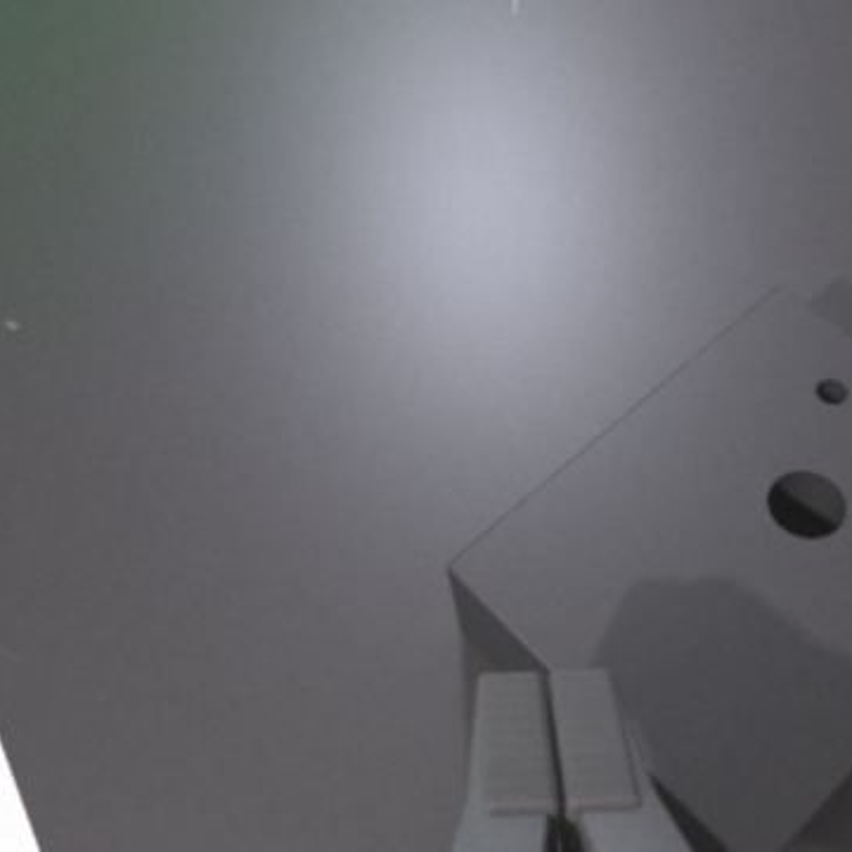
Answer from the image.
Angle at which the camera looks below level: 56°
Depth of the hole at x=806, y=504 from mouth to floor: 1.6 centimetres
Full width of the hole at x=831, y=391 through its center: 0.6 centimetres
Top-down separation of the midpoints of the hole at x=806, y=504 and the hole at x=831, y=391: 2.5 centimetres
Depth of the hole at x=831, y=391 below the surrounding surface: 0.5 centimetres
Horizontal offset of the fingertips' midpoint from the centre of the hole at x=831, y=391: 8.7 centimetres
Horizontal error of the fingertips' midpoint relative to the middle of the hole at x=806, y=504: 6.4 centimetres
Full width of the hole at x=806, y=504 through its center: 1.4 centimetres
